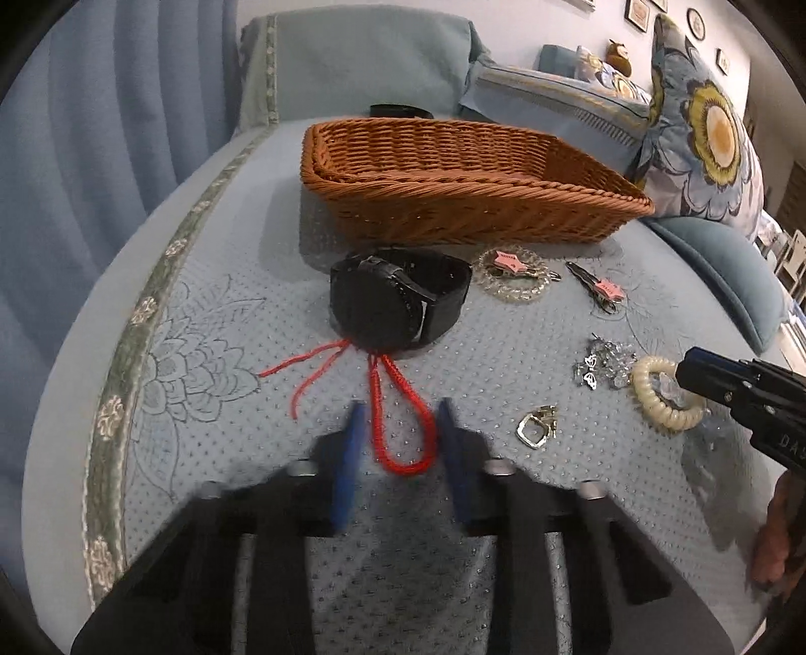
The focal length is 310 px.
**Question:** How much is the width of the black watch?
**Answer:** 6.3cm

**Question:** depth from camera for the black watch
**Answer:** Close to 12.8cm.

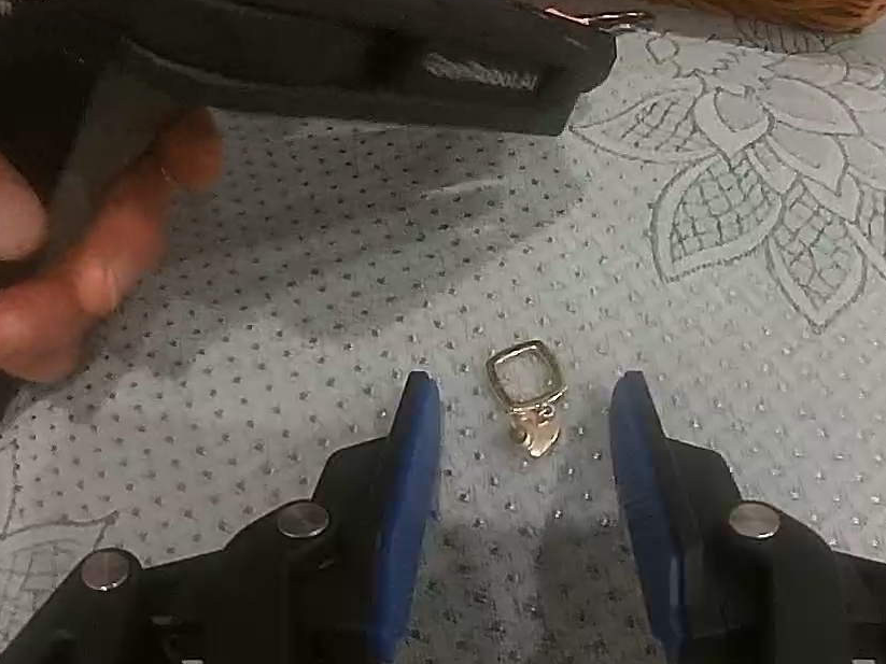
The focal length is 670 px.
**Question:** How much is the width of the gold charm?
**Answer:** 1.3cm

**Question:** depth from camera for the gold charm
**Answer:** Close to 12.7cm.

